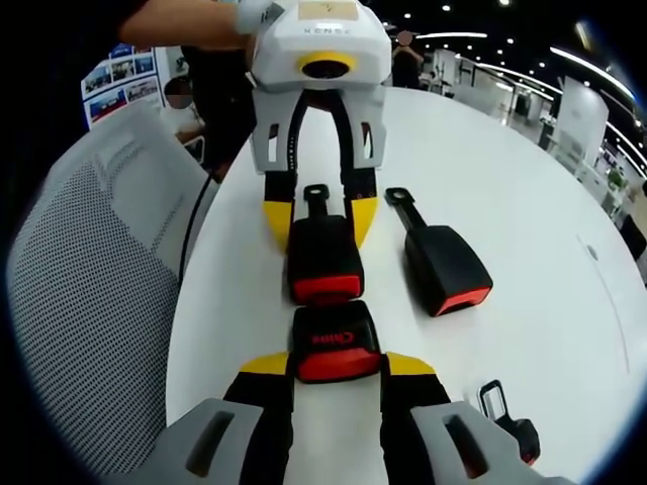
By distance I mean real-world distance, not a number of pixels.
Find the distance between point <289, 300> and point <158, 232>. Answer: 227 millimeters
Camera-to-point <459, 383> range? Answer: 105 millimeters
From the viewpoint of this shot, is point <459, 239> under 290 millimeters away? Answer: Yes
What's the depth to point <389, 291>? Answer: 157 millimeters
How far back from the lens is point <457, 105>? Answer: 824 millimeters
